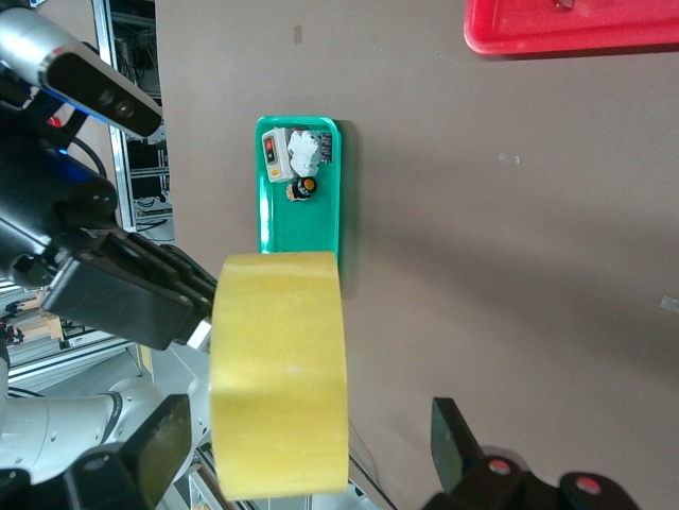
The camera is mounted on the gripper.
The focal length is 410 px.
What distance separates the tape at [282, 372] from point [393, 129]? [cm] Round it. ~56 centimeters
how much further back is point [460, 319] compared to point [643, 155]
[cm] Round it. ~21 centimeters
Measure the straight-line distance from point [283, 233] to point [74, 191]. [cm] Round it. ~66 centimeters
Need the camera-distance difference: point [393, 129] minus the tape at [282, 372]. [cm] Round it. ~50 centimeters
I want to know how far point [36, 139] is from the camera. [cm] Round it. ~25 centimeters
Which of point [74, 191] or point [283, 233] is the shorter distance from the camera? Point [74, 191]
